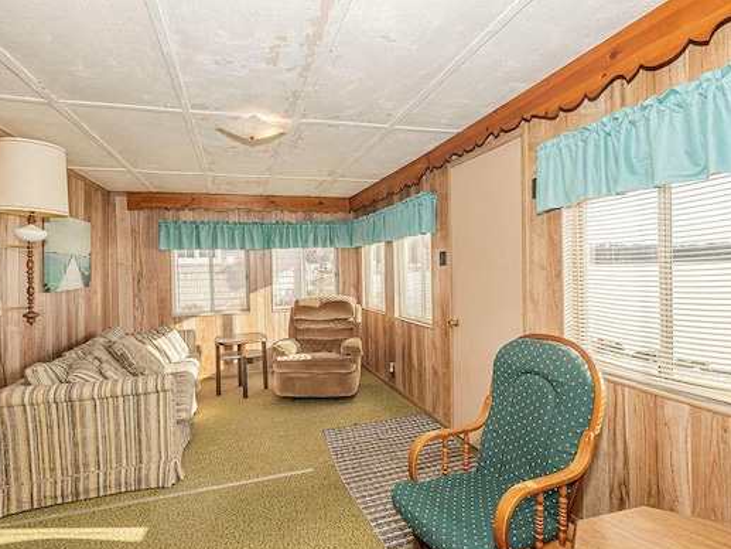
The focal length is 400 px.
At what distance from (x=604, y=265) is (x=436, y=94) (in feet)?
4.35

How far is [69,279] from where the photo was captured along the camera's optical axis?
3.74m

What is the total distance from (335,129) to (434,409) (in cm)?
263

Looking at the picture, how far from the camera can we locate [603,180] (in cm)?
188

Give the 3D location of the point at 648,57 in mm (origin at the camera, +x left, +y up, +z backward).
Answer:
(-1169, 897, -1676)

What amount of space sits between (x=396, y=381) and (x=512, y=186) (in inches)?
111

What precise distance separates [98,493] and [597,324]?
3.18m

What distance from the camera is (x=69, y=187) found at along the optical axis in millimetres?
3885

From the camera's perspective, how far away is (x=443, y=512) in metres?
1.61

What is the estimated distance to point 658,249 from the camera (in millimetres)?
1753

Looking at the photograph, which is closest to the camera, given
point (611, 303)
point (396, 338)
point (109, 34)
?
point (109, 34)

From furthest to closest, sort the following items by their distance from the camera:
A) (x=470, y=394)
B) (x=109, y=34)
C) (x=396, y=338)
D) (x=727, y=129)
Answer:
(x=396, y=338)
(x=470, y=394)
(x=109, y=34)
(x=727, y=129)

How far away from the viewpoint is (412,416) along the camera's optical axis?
391 centimetres

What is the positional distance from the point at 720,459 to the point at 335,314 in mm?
3909

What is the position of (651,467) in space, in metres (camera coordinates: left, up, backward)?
(-1.24, -0.84, -1.74)

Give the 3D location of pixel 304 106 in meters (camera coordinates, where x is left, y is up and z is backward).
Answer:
(0.38, 1.04, -2.50)

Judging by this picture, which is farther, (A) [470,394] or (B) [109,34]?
(A) [470,394]

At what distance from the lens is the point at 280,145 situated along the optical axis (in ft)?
10.8

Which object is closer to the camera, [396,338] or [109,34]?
[109,34]

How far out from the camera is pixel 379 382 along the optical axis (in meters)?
5.08

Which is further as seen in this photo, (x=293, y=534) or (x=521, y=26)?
(x=293, y=534)

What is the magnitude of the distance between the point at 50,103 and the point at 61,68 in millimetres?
560

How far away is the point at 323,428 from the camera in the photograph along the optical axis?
367 centimetres
